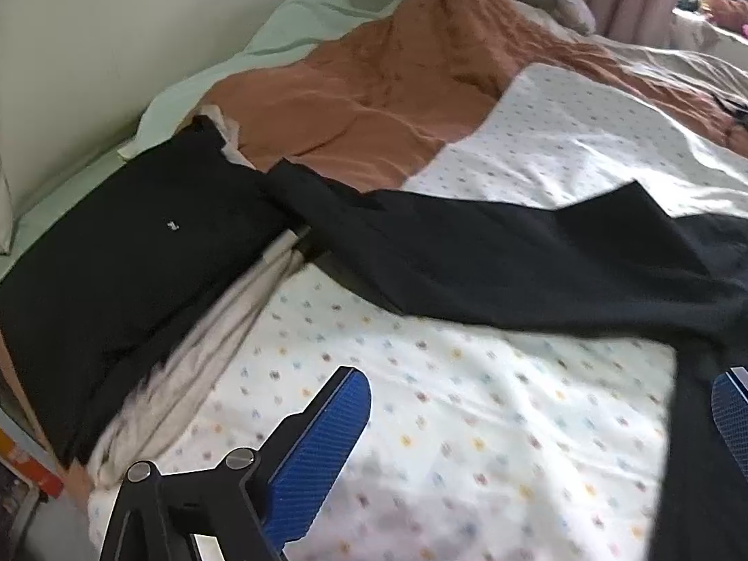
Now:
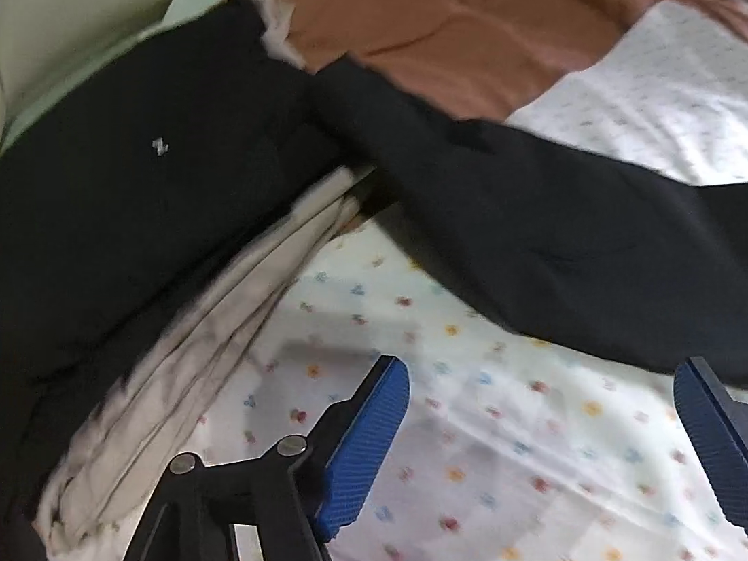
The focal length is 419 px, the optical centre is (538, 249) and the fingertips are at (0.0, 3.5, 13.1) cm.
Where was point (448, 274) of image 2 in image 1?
[363, 289]
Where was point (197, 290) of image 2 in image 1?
[206, 307]
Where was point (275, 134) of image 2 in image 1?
[241, 209]
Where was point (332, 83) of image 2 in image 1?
[275, 177]
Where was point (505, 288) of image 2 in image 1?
[399, 292]
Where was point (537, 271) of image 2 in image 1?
[420, 279]
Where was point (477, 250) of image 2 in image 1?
[374, 268]
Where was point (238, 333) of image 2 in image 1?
[236, 329]
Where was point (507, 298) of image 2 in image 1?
[400, 297]
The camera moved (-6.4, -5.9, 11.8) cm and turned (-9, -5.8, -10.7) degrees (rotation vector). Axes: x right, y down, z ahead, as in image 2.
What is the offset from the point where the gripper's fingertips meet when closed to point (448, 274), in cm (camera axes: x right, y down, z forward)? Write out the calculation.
Match in image 1: (363, 289)
Lens distortion: small
Corrected for the turn = (363, 289) rotated by (9, 5.8, 10.7) degrees = (412, 195)
Disparity in y = 195 − 274 = -79 px
Pixels from centre = 195 − 249 = -54 px
Depth = (focal length × move down − pixels from centre × move ahead) ÷ disparity = (419 × (-5.9) − (-54) × 11.8) ÷ (-79) = (-2472.1 − (-637.2)) ÷ (-79) = -1834.9 ÷ (-79) = 23.2 cm
Right of the camera = (x − centre x) × depth ÷ focal length = (448 − 538) × 23.2 ÷ 419 = -5.0 cm
Down from the camera = (y − centre y) × depth ÷ focal length = (274 − 249) × 23.2 ÷ 419 = 1.4 cm
Offset = (right, down, depth) − fingertips = (-5.0, 1.4, 23.2) − (0.0, 3.5, 13.1) = (-5.0, -2.1, 10.1) cm
Would closing now pinch that exact spot? no
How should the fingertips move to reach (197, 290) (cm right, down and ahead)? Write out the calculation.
Match in image 1: (206, 307)
Lens distortion: too large to triangulate
Depth ≈ 13.9 cm
Right of the camera ≈ -15.1 cm
Down from the camera ≈ 1.8 cm
Offset = (right, down, depth) − fingertips = (-15.1, 1.8, 13.9) − (0.0, 3.5, 13.1) = (-15.1, -1.7, 0.8) cm
Would closing now pinch that exact spot? no
